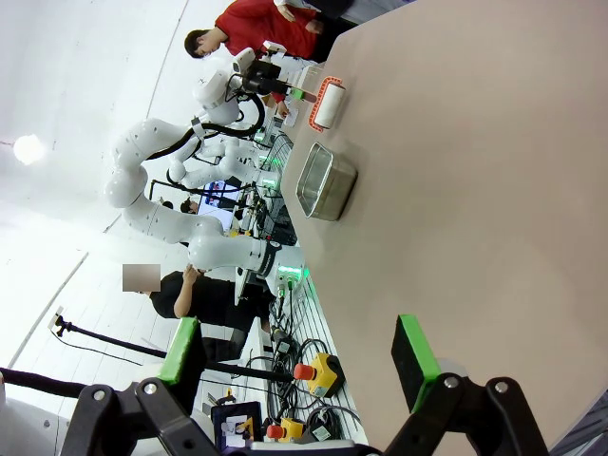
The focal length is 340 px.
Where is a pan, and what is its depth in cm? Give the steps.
Position in the image: (325, 181)
Endpoints: (313, 217), (338, 153)
Span in the image = sqrt((338 - 313)^2 + (217 - 153)^2) = 69 px
Physical span ≈ 12.5 cm
Distance from the camera = focal length * physical span / span in the image = 340 * 12.5 / 69 = 61.6 cm
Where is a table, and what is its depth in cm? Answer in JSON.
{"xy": [475, 190], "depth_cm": 31.3}
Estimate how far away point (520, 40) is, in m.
0.275
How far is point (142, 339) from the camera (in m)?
3.286
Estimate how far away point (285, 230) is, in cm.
230.6
